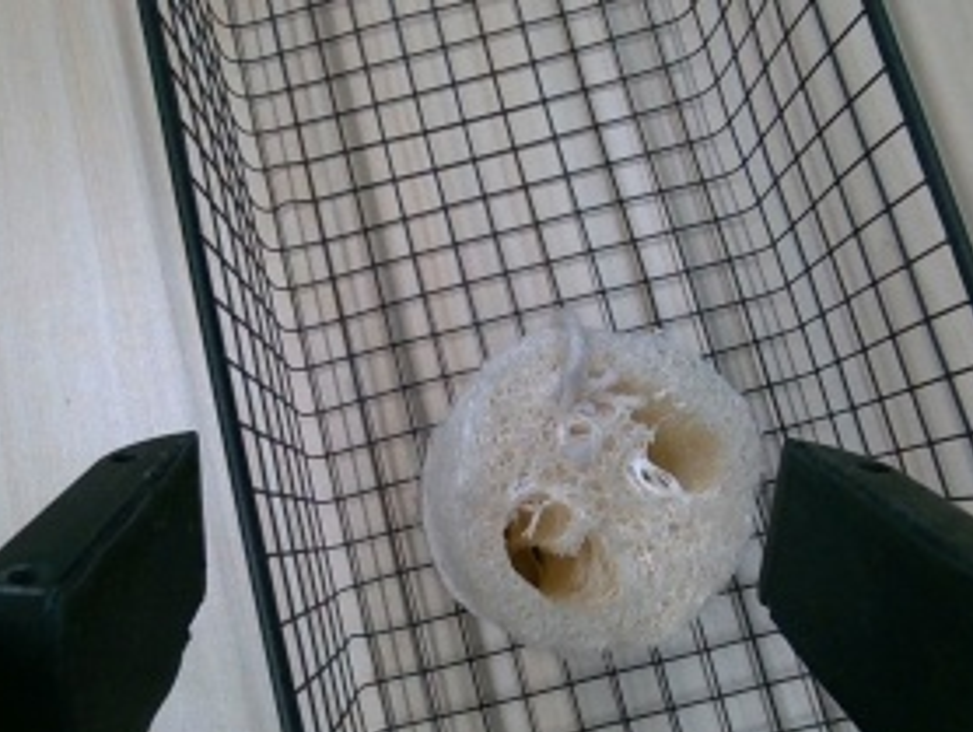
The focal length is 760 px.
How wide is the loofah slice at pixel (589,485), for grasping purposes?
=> 0.061m
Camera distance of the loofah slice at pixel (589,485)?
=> 0.138m
